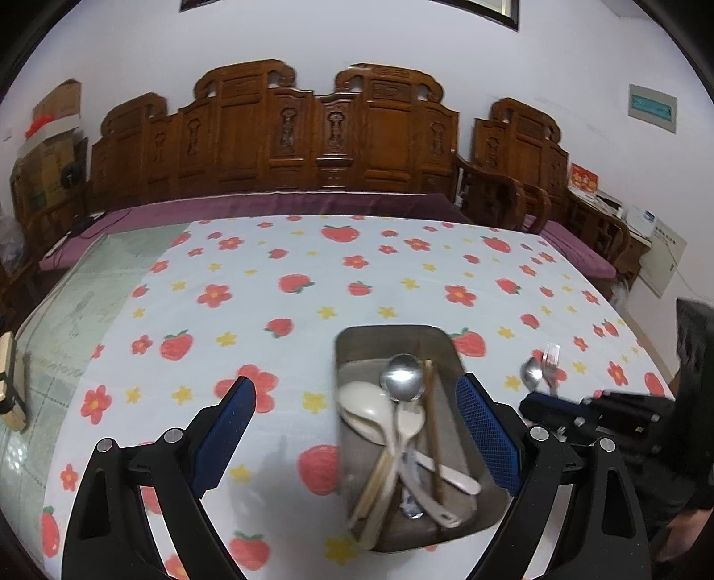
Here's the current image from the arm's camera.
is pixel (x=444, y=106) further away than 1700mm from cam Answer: nope
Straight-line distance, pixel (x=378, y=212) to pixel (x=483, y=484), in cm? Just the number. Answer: 93.5
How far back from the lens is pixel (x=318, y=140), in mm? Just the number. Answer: 1080
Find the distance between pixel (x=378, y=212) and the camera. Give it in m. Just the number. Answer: 0.975
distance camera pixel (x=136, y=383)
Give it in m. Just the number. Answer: 0.241
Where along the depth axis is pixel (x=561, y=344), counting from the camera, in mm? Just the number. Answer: 346
